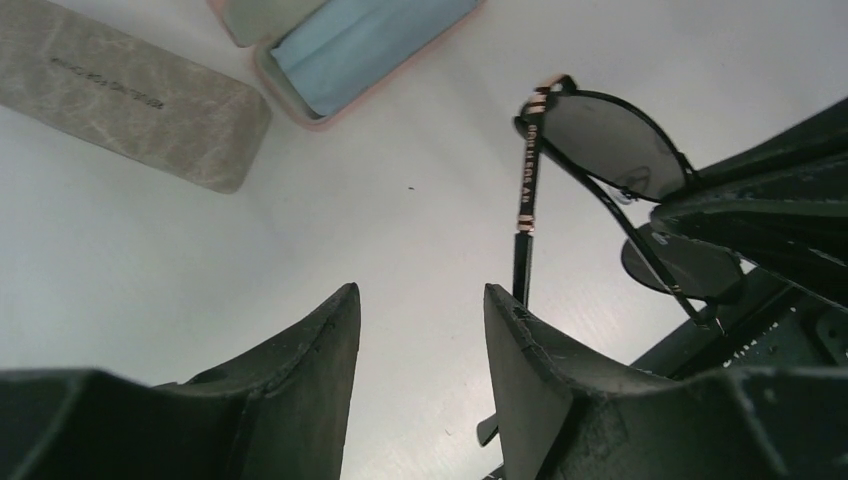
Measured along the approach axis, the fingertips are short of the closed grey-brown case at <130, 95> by 143 millimeters.
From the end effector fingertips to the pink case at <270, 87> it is 209 millimeters.
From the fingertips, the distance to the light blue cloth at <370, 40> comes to 216 millimeters.
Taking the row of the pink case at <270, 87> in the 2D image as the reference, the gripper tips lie below it.
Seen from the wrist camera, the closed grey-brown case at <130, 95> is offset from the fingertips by 169 millimeters to the left.
